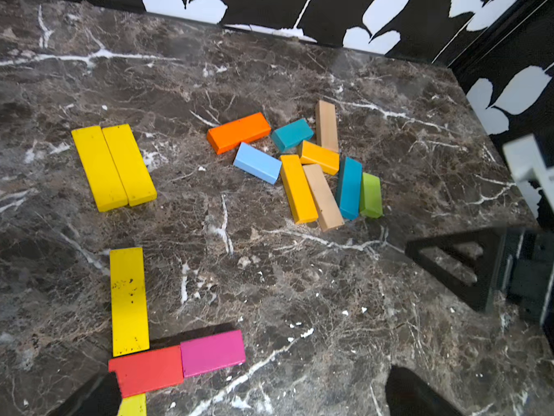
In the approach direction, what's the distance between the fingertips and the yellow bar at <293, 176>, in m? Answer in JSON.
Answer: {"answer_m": 0.297}
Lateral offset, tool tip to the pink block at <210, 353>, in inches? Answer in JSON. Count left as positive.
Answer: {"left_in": 1.4}
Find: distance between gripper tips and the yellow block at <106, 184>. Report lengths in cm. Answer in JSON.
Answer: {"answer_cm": 26.0}
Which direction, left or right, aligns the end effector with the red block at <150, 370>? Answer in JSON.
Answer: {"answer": "left"}
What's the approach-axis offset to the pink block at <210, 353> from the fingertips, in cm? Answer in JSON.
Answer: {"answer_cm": 11.8}
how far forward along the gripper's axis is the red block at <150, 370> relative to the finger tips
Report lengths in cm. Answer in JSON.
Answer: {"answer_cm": 9.8}
